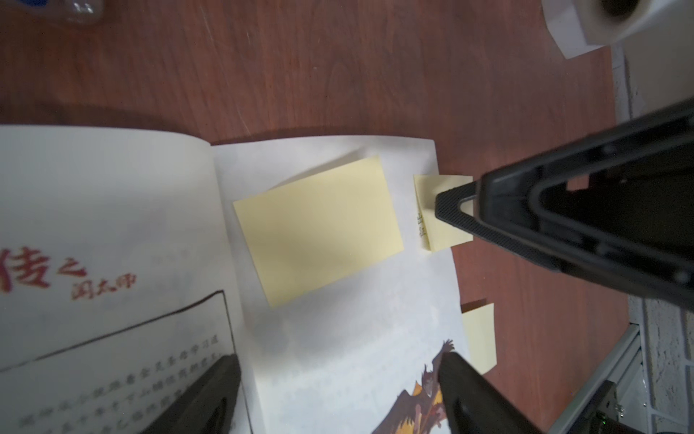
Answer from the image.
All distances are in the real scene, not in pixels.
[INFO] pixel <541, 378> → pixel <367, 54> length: 36.0 cm
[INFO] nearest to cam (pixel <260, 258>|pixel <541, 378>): pixel <260, 258>
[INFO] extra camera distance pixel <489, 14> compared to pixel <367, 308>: 8.1 cm
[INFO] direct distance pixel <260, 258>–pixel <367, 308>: 7.1 cm
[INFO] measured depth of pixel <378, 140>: 15.7 cm
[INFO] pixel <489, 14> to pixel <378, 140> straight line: 19.1 cm
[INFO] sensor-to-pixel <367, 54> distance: 16.0 cm
